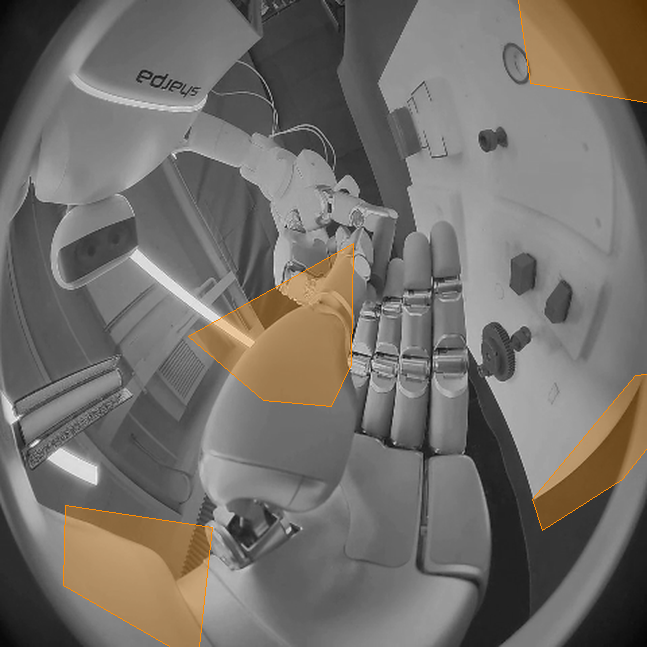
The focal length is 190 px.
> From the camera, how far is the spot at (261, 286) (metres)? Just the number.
1.28
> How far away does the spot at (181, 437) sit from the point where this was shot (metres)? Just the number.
1.45
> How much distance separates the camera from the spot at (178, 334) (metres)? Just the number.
1.59
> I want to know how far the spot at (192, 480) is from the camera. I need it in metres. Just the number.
1.20
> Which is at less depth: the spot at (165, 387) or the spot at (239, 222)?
spot at (239, 222)
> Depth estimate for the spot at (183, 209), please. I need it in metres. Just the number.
1.62
